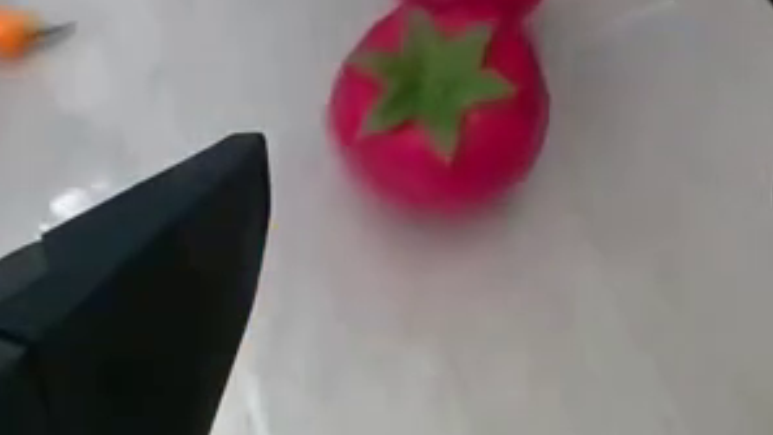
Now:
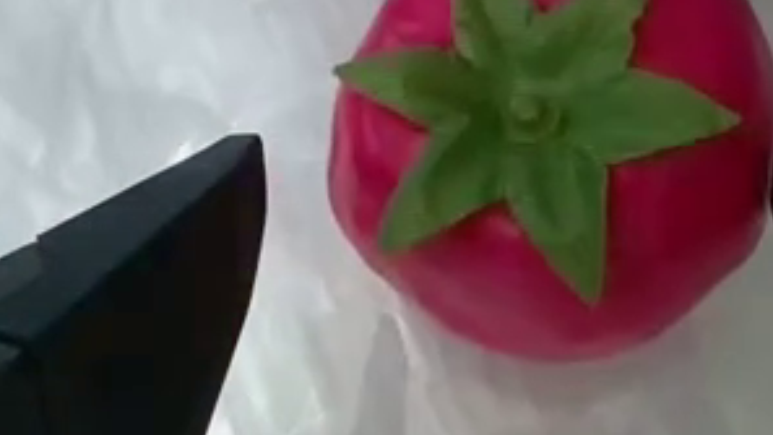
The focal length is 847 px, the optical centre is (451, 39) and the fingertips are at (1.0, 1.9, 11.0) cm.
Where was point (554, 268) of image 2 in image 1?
[434, 151]
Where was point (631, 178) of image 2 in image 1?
[471, 118]
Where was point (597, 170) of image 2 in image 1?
[458, 109]
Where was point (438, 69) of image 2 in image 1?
[390, 62]
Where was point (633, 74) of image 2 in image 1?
[480, 71]
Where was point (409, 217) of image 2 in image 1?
[368, 126]
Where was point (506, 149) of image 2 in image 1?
[418, 99]
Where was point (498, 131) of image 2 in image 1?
[416, 91]
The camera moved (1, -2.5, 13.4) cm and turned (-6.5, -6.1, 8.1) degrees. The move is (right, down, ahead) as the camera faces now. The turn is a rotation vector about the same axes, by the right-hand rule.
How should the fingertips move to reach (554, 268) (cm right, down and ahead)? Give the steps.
In image 1: (434, 151)
Lens distortion: small
With the camera's turn undone = (434, 151) rotated by (6.5, 6.1, -8.1) degrees = (533, 50)
Shift in y = 50 - 268 = -218 px
Pixels from centre = 50 - 39 = 11 px
Depth = (focal length * move down - pixels from centre * move ahead) / shift = (847 * (-2.5) - 11 * 13.4) / (-218) = (-2117.5 - 147.4) / (-218) = -2264.9 / (-218) = 10.4 cm
Right of the camera = (x - centre x) * depth / focal length = (554 - 451) * 10.4 / 847 = 1.3 cm
Down from the camera = (y - centre y) * depth / focal length = (268 - 39) * 10.4 / 847 = 2.8 cm
Offset = (right, down, depth) - fingertips = (1.3, 2.8, 10.4) - (1.0, 1.9, 11.0) = (0.3, 0.9, -0.6) cm
If I closed now, would that point be between the fingertips? yes
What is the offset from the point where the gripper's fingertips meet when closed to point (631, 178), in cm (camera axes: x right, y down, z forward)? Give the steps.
In image 1: (471, 118)
Lens distortion: small
With the camera's turn undone = (471, 118) rotated by (6.5, 6.1, -8.1) degrees = (566, 12)
Shift in y = 12 - 178 = -166 px
Pixels from centre = 12 - 39 = -27 px
Depth = (focal length * move down - pixels from centre * move ahead) / shift = (847 * (-2.5) - (-27) * 13.4) / (-166) = (-2117.5 - (-361.8)) / (-166) = -1755.7 / (-166) = 10.6 cm
Right of the camera = (x - centre x) * depth / focal length = (631 - 451) * 10.6 / 847 = 2.3 cm
Down from the camera = (y - centre y) * depth / focal length = (178 - 39) * 10.6 / 847 = 1.7 cm
Offset = (right, down, depth) - fingertips = (2.3, 1.7, 10.6) - (1.0, 1.9, 11.0) = (1.3, -0.2, -0.4) cm
If I closed now, would that point be between the fingertips? yes
